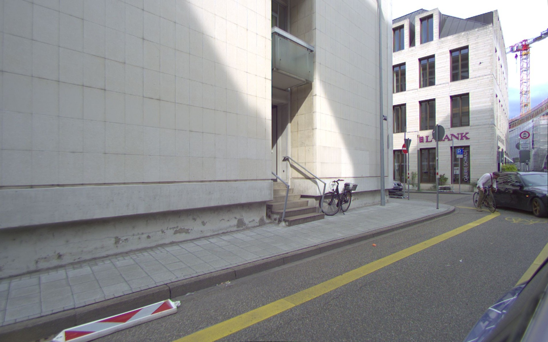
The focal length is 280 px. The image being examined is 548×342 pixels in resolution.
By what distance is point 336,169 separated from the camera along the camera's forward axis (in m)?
9.55

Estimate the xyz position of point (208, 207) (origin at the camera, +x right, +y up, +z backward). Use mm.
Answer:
(-1334, -826, -6150)

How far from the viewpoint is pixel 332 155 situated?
9372 mm

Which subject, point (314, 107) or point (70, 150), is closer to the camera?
point (70, 150)

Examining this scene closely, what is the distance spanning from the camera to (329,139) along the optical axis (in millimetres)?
9268

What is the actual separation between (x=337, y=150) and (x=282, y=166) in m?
1.91

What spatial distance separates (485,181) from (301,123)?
7.64 metres

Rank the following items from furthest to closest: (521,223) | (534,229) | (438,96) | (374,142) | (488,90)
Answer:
(438,96) → (488,90) → (374,142) → (521,223) → (534,229)

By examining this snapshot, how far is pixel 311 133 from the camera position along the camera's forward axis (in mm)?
8932

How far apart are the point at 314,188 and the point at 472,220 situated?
4934 millimetres

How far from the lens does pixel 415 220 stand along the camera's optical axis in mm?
8441

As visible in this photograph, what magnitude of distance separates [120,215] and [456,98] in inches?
1094

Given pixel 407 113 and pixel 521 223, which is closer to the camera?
pixel 521 223

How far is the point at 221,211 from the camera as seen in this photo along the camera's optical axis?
6404mm

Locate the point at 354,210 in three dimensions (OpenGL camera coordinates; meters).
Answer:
(2.95, -1.43, -9.89)

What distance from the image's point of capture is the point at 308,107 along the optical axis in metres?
9.01

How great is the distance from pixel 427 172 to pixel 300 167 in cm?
2361

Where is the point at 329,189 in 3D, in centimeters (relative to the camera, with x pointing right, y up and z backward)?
(190, -66, -916)

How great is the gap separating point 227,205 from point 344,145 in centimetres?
521

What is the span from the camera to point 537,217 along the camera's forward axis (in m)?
8.81

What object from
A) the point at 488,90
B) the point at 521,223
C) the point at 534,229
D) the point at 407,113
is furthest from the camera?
the point at 407,113

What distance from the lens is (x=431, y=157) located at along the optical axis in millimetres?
29106
